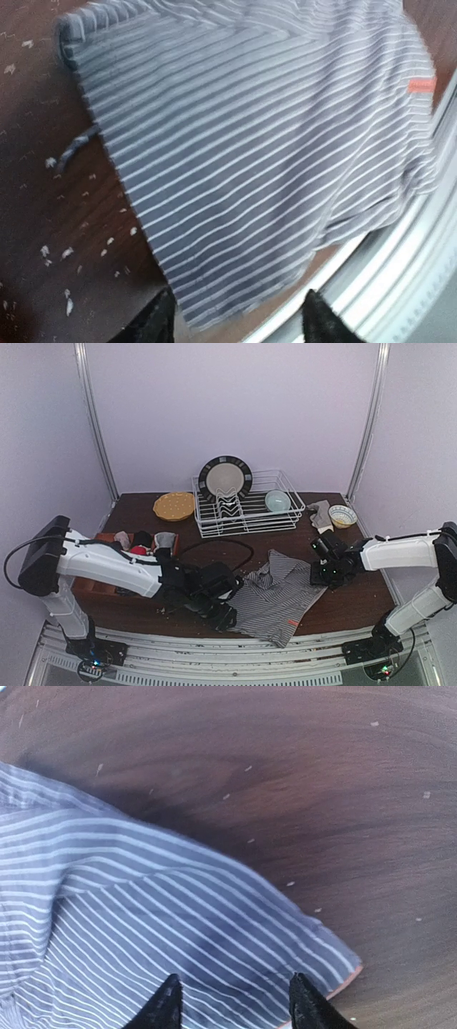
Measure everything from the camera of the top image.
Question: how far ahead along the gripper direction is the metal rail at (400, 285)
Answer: About 0.04 m.

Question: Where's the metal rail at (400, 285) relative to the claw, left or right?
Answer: Going by the photo, right.

